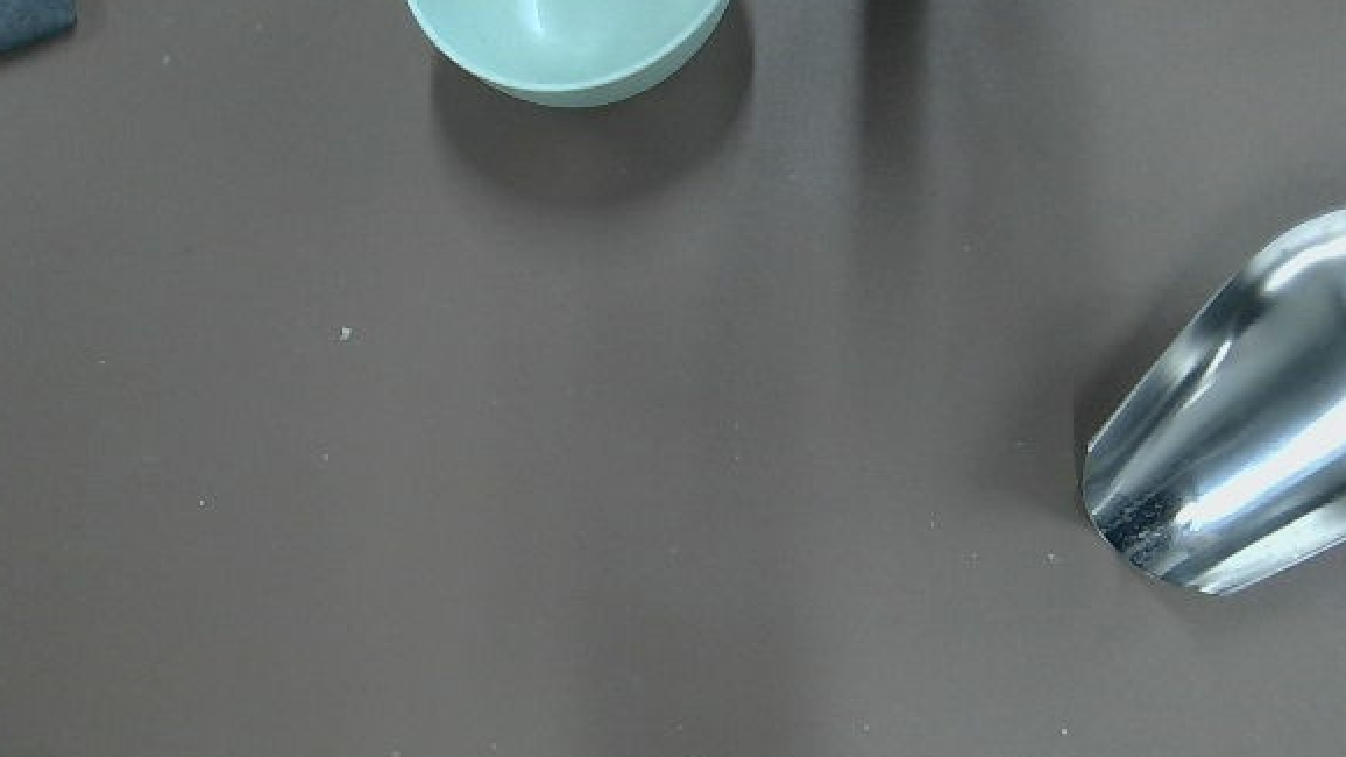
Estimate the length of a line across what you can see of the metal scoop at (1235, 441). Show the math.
Physical size ≈ 10.7 cm
Endpoints: (1235, 276), (1235, 590)
Apparent size = 590 − 276 = 314 px
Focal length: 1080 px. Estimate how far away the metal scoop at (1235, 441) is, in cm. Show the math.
Depth = focal length × physical size ÷ apparent size = 1080 × 10.7 ÷ 314 = 36.8 cm
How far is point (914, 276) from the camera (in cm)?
41.6
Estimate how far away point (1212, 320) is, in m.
0.365
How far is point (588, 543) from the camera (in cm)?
42.9
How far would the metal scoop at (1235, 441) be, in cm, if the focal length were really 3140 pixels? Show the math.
Depth = focal length × physical size ÷ apparent size = 3140 × 10.7 ÷ 314 = 107.0 cm
